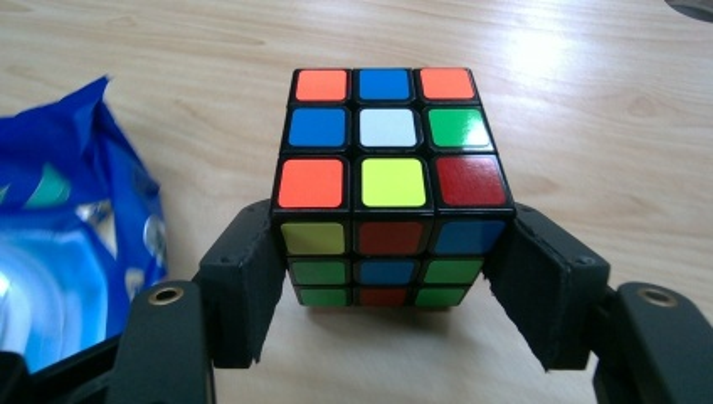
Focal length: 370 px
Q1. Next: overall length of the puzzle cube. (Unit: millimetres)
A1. 74 mm.

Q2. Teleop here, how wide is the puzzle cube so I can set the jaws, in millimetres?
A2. 51 mm.

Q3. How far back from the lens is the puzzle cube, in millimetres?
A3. 76 mm.

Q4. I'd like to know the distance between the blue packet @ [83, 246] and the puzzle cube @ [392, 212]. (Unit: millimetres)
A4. 133 mm.

